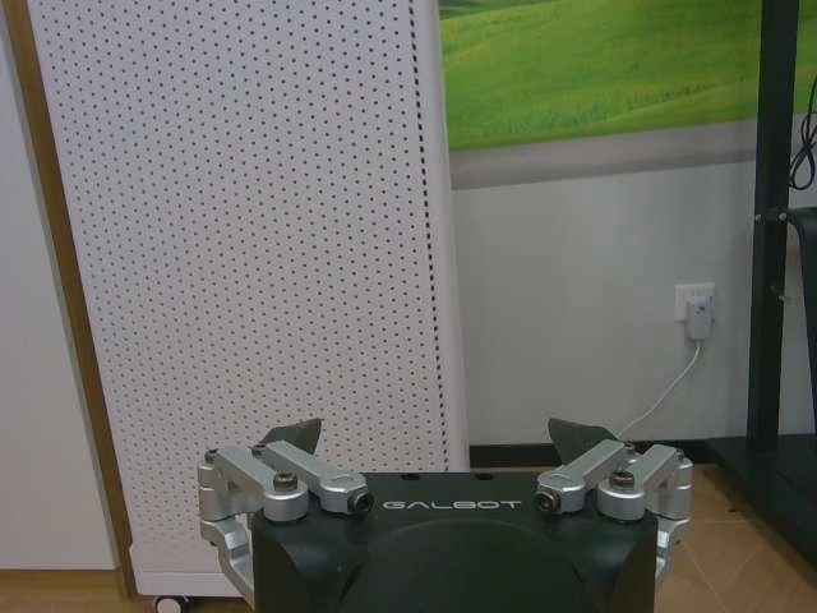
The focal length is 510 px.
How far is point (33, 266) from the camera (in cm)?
76.6
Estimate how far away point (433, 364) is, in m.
0.695
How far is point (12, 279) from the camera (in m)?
0.773
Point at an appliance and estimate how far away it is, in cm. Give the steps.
Pixel: (241, 281)
Edges: (86, 300), (456, 271)
Apparent size = sqrt((456 - 86)^2 + (300 - 271)^2) = 371 px
True size ≈ 54.9 cm
Distance from the camera = focal length * true size / apparent size = 510 * 54.9 / 371 = 75.5 cm
